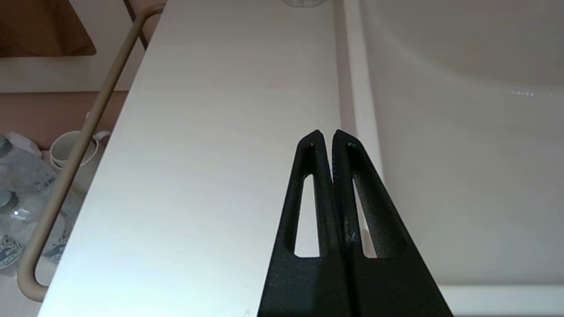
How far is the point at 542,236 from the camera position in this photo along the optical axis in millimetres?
342

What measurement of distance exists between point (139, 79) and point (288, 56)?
0.576 feet

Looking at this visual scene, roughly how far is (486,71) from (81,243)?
47.4 centimetres

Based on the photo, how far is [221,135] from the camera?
38.1 cm

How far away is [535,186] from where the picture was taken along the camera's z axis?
1.240 feet

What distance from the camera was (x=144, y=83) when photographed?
1.448 feet

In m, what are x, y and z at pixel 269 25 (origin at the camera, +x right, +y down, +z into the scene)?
(-0.017, -0.174, 0.498)

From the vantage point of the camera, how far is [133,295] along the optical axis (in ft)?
0.93

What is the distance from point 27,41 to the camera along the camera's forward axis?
0.71m

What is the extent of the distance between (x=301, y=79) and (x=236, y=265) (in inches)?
8.81

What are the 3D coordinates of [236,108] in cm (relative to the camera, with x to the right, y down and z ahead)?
(-4.8, -5.2, 40.4)

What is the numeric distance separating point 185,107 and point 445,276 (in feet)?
0.99

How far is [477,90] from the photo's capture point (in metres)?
0.46

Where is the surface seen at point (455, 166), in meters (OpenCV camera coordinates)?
(0.181, 0.009, 0.389)

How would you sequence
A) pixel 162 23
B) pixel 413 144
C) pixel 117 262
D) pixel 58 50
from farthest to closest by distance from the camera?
pixel 58 50 > pixel 162 23 > pixel 413 144 > pixel 117 262

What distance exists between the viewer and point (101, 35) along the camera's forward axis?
0.72 metres

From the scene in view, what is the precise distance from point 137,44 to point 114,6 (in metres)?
0.15

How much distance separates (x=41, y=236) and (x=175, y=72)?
219mm

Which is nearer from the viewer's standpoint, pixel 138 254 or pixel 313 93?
pixel 138 254

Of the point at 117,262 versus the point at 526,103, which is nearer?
the point at 117,262

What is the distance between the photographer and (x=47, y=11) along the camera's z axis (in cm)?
63.7

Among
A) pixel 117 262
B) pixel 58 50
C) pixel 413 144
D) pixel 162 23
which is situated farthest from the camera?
pixel 58 50

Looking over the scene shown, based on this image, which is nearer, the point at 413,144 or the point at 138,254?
the point at 138,254
